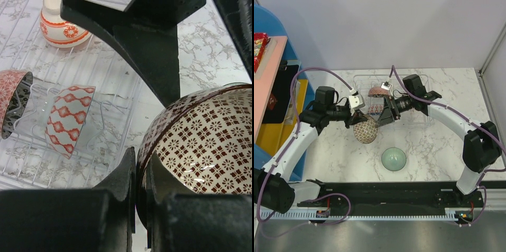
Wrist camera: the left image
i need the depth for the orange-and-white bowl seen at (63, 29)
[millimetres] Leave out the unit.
383
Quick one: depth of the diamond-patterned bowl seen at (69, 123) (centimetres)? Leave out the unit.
25.7
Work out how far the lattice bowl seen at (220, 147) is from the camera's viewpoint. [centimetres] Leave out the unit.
16.7
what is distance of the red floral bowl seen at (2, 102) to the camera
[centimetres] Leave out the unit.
28.0
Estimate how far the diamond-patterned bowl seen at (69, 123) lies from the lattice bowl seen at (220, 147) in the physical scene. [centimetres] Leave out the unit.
18.2
